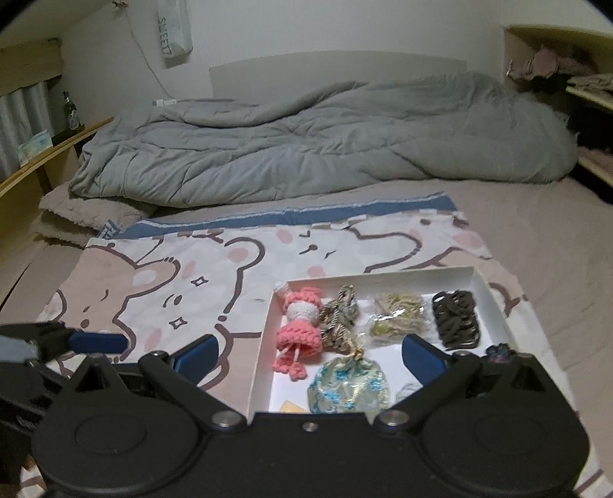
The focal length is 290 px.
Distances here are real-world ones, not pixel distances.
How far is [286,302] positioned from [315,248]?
0.184m

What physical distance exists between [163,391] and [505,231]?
69.4 cm

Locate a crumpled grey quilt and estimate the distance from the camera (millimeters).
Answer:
(326, 141), 788 millimeters

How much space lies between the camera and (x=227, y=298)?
0.473 meters

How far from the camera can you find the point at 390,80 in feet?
3.003

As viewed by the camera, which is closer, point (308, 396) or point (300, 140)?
point (308, 396)

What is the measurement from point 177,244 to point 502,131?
3.496 feet

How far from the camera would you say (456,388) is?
66 millimetres

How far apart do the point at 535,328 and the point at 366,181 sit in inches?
23.12

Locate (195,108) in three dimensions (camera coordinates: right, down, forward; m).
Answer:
(-0.460, -0.620, 0.929)

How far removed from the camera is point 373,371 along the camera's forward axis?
306mm

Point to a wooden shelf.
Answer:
(46, 153)

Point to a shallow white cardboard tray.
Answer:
(489, 314)

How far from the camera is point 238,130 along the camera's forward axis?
90.4cm

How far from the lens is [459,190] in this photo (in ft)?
2.311

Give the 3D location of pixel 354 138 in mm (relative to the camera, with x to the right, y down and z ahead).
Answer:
(120, -367, 760)

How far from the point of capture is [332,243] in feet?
1.839

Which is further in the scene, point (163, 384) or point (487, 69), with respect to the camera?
point (487, 69)

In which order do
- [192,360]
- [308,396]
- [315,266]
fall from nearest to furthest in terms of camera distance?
[192,360], [308,396], [315,266]

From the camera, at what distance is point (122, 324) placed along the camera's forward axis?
0.445m
